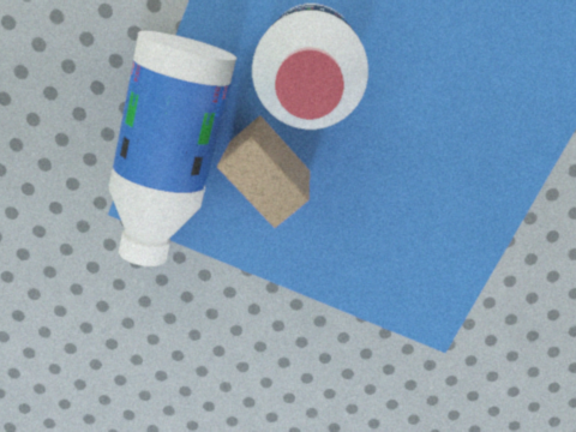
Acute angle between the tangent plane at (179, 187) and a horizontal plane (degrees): 34
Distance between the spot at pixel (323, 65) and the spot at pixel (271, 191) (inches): 4.6
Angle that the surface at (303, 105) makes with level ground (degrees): 0
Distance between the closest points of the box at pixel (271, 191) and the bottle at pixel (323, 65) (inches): 0.9
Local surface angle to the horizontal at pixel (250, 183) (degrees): 0
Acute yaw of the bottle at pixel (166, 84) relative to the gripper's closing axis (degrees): 74
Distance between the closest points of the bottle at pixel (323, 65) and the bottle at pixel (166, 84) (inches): 0.6
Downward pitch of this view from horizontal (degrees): 71
